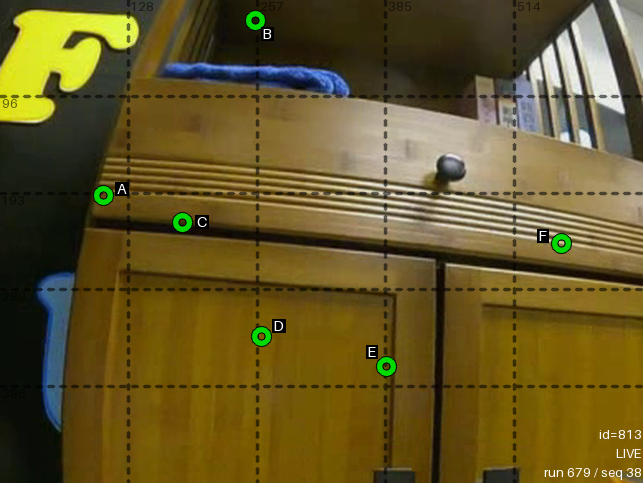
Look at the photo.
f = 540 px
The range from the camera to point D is 15.1 in.
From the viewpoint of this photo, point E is 15.5 in away.
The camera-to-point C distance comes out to 15.8 in.
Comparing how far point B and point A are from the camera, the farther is point B.
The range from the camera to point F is 17.6 in.
